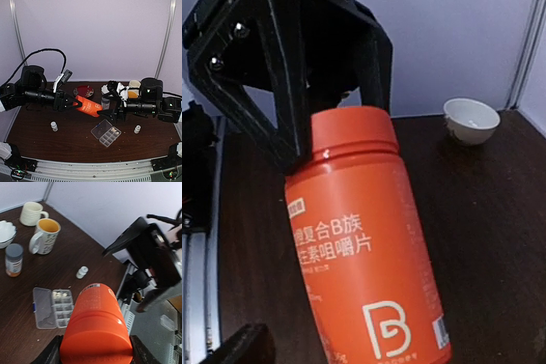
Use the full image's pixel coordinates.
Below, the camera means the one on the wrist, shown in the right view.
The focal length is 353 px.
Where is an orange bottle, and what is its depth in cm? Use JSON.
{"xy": [364, 253], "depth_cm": 11.5}
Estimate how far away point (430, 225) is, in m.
0.530
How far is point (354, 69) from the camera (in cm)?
18.7
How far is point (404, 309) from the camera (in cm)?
11.3
